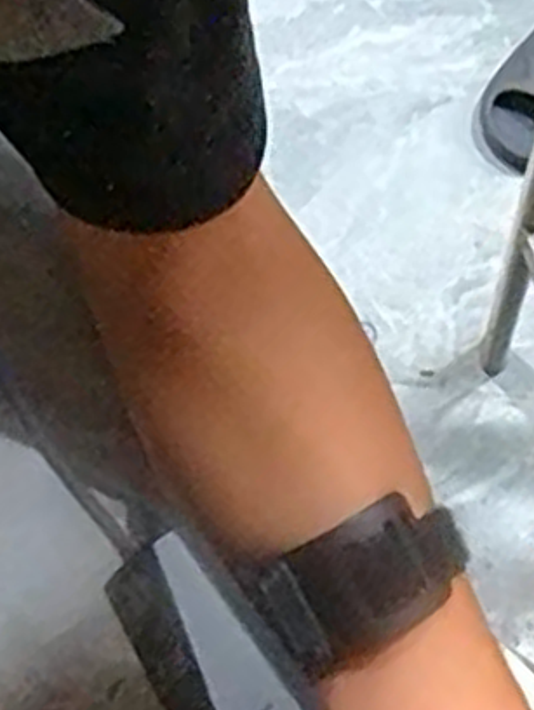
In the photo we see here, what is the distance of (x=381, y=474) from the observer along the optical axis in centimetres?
33.4

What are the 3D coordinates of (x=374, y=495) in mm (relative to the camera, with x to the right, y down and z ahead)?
(33, 42, 332)

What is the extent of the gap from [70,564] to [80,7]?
2.206 feet

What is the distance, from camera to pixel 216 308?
1.096 feet

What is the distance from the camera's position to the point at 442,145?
1.062m

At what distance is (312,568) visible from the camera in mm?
321

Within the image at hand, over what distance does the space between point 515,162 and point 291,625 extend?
792 mm

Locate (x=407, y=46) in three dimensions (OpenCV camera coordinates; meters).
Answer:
(0.148, -0.323, 1.136)

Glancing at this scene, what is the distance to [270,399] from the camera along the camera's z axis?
1.094ft

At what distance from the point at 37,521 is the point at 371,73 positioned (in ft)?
1.813

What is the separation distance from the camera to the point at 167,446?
347 mm

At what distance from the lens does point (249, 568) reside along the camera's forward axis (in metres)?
0.325

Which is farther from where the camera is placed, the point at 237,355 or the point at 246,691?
the point at 237,355

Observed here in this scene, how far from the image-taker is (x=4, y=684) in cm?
85.2

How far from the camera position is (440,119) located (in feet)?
3.520

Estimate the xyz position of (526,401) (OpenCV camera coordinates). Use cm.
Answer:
(22.4, 4.0, 93.5)

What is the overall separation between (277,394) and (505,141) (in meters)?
0.773

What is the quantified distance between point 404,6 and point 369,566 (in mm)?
958

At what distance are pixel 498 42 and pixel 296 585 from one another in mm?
937
